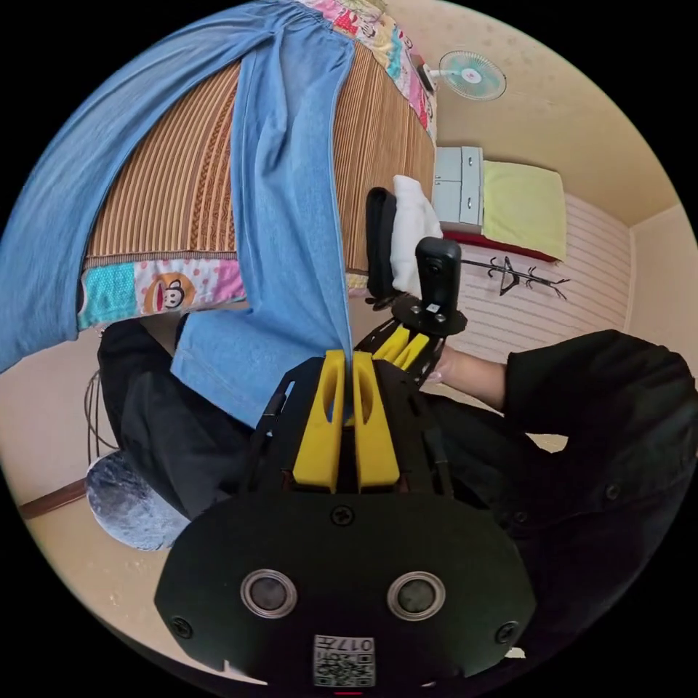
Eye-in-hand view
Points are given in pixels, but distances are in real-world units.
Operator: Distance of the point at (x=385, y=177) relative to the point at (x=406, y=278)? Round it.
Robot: 13 inches
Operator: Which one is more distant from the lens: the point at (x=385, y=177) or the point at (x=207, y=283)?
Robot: The point at (x=385, y=177)
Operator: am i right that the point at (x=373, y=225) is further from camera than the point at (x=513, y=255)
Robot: No
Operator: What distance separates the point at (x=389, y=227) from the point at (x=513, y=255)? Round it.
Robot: 81 inches
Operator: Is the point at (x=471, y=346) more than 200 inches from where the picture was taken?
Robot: No
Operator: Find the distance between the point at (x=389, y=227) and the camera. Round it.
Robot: 21 inches
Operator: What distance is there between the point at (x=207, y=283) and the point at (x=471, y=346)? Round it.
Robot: 104 inches
